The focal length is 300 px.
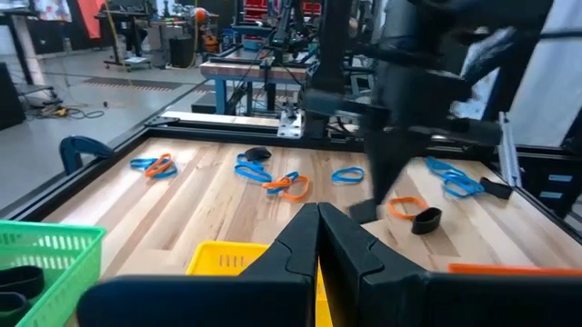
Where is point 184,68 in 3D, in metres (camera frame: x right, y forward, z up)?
(-1.967, 5.297, 1.763)

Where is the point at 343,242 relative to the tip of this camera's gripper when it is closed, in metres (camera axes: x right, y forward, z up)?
(0.002, -0.037, 0.000)

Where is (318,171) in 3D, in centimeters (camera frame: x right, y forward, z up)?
(4.8, 55.1, -1.0)

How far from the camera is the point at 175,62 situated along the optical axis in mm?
5076

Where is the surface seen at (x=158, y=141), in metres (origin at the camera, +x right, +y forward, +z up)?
(-0.286, 0.624, 0.053)

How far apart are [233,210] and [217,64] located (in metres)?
1.408

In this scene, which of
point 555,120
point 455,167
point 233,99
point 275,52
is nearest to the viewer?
point 455,167

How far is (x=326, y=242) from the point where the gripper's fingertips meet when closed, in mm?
24

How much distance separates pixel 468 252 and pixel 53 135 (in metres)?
3.524

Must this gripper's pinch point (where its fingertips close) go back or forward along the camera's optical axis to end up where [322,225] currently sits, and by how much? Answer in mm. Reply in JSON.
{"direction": "back", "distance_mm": 23}

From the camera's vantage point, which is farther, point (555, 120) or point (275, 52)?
point (555, 120)

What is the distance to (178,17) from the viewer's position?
468.3 centimetres

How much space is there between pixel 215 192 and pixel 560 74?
9.166 feet

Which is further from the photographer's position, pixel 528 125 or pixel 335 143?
pixel 528 125

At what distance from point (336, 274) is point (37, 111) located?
14.527 ft

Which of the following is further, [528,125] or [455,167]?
[528,125]

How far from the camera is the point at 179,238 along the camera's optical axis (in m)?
0.368

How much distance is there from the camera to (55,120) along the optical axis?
3122 mm

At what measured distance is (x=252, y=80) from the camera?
1614 mm

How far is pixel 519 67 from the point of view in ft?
1.799

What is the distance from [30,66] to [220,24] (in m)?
2.584

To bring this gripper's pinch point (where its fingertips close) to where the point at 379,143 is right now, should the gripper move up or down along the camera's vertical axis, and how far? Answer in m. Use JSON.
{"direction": "up", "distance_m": 0.040}

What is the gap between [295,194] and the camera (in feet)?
1.544

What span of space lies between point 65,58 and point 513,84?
21.040 feet

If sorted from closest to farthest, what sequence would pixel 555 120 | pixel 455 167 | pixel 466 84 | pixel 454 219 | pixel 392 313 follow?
pixel 392 313, pixel 466 84, pixel 454 219, pixel 455 167, pixel 555 120

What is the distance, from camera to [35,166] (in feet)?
7.449

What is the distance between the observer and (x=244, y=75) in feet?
5.282
